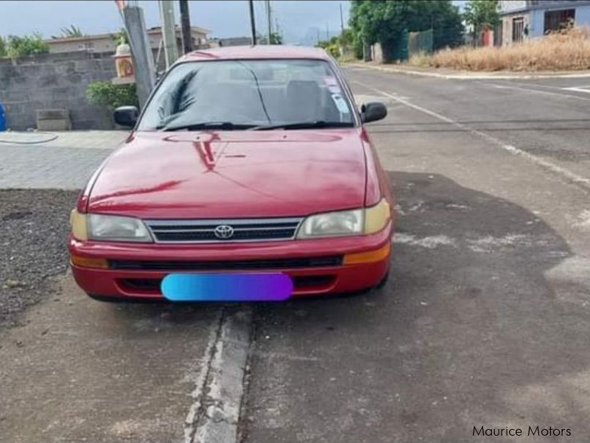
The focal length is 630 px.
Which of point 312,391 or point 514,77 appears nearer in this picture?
point 312,391

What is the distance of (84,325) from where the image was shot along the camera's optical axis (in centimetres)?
358

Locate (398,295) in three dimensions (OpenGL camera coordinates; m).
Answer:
(0.64, -0.46, -3.90)

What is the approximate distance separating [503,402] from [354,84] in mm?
23632

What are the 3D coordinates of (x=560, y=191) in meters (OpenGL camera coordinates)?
(2.62, 0.30, -6.21)

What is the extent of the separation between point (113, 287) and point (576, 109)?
1135 cm

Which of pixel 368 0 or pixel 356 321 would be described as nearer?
pixel 356 321

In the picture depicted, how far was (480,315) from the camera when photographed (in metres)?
3.59

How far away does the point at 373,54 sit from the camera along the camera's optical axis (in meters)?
55.5

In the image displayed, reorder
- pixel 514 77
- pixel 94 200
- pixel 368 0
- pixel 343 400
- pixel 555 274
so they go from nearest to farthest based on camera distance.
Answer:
pixel 343 400
pixel 94 200
pixel 555 274
pixel 514 77
pixel 368 0

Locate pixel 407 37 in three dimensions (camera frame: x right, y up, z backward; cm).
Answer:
(815, 1331, -4538)

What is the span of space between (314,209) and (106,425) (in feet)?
4.62

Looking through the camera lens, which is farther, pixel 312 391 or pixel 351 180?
pixel 351 180

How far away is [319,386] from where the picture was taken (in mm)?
2940

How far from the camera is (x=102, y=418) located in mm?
2666

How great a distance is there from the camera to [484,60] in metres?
27.8

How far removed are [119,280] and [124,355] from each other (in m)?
0.39

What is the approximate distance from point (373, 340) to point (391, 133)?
7890 mm

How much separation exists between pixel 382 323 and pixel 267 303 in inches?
28.2

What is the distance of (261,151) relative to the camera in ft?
12.5

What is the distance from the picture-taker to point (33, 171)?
7721 millimetres

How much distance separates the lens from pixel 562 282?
13.1 feet

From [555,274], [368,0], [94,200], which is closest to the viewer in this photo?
[94,200]
